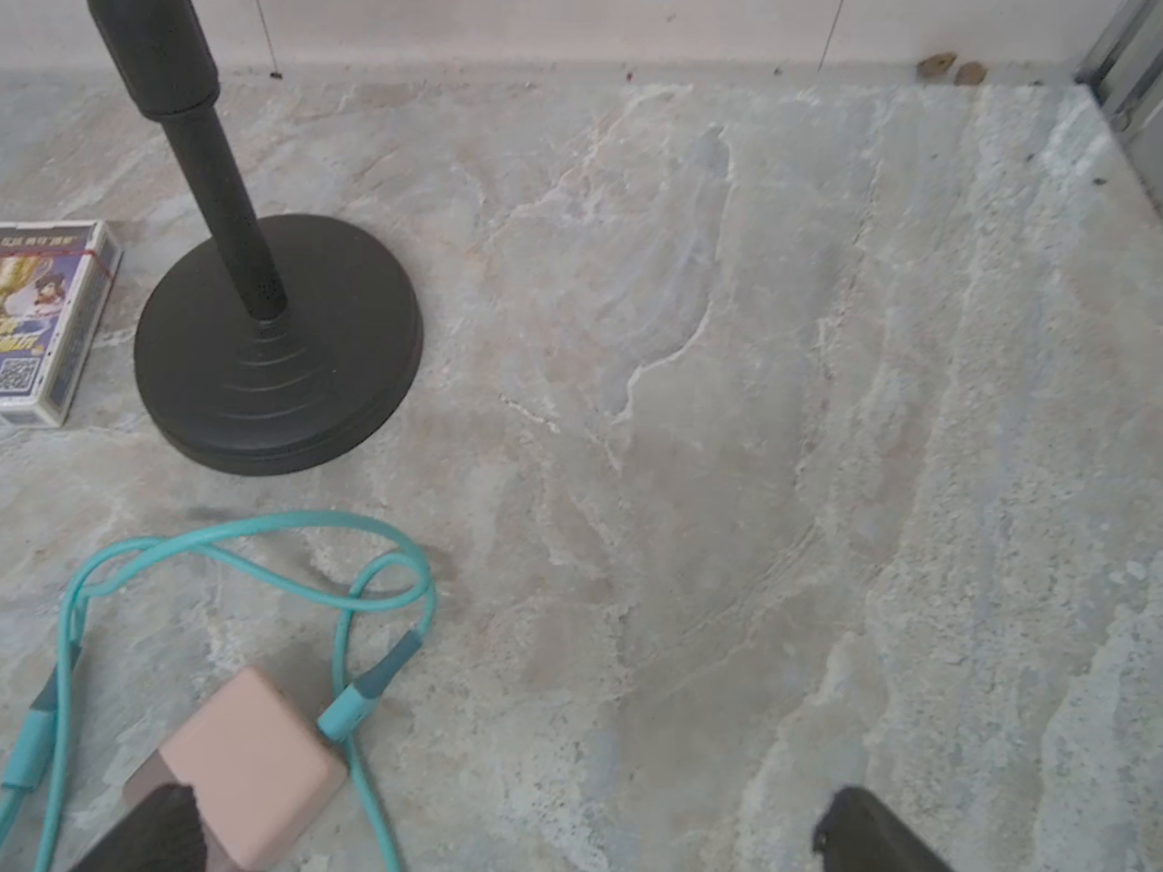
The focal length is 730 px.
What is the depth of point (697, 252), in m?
0.332
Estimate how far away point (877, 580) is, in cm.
25.4
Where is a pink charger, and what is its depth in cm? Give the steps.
Pixel: (249, 754)
Endpoints: (177, 730), (288, 849)
Size in pixels = √((288 - 177)² + (849 - 730)²) = 163 px
Physical size ≈ 4.5 cm
Distance = focal length · physical size / size in pixels = 730 · 4.5 / 163 = 20.2 cm
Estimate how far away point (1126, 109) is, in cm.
37.9
